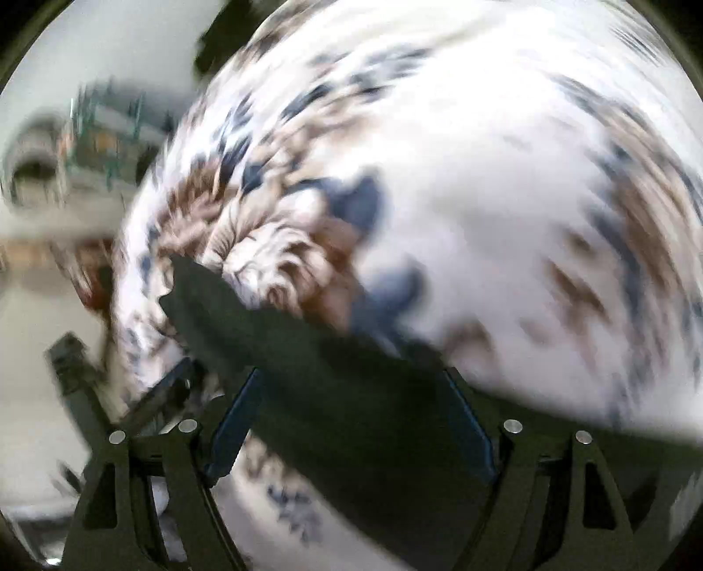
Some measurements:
pixel <464, 129> depth: 149 mm.
pixel <491, 426> distance from lens: 70 mm.
pixel <363, 287> camera distance: 172 mm.
pixel <292, 258> camera range: 196 mm.
